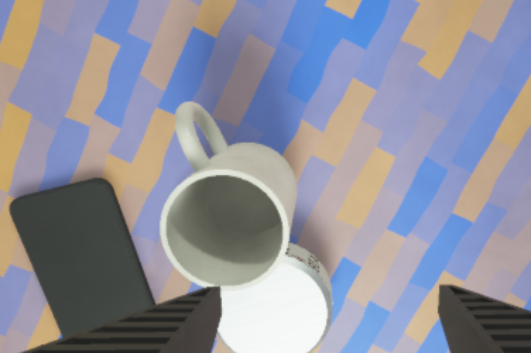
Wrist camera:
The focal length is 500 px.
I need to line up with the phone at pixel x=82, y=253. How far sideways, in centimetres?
Just about 17.6 cm to the left.
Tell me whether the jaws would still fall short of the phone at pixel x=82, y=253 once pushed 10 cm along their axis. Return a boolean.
true
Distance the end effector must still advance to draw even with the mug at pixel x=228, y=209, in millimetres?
Around 205 mm forward.
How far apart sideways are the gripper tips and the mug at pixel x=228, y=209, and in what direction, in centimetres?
Close to 7.2 cm to the left.
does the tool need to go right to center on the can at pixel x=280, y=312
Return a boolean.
false
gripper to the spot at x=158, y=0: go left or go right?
Easy: left.
